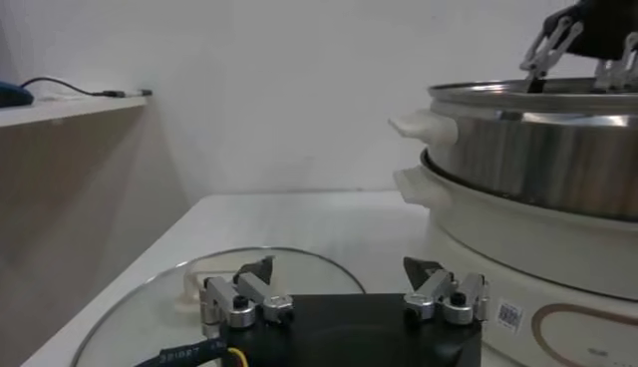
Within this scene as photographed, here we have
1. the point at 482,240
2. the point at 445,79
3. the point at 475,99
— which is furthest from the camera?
the point at 445,79

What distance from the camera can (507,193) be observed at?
0.231 m

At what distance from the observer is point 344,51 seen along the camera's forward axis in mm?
596

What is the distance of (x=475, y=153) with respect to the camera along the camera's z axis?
0.816ft

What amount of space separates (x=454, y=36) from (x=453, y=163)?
1.336ft

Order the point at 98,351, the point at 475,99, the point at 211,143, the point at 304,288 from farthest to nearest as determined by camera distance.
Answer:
the point at 211,143
the point at 304,288
the point at 98,351
the point at 475,99

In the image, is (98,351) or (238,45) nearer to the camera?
(98,351)

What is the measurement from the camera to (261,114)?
644 mm

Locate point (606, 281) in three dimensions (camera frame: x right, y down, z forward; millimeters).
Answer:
(185, 62, 211)

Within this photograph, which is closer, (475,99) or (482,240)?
(475,99)

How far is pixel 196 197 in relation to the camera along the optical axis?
71.2 centimetres

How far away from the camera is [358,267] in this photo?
16.61 inches

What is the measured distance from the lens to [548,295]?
0.231 meters

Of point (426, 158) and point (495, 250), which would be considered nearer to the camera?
point (495, 250)

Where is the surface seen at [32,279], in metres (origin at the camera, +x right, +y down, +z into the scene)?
(-0.728, 0.234, 0.815)

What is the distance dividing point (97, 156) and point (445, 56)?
2.396 feet

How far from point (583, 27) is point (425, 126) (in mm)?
205

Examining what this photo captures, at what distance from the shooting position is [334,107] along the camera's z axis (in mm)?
631

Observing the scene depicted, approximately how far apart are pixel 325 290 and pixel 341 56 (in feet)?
1.394

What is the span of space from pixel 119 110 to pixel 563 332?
0.766m

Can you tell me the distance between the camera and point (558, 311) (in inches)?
8.97

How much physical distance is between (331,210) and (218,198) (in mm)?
242

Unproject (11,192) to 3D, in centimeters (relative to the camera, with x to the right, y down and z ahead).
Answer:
(-70.2, 1.4, 73.3)
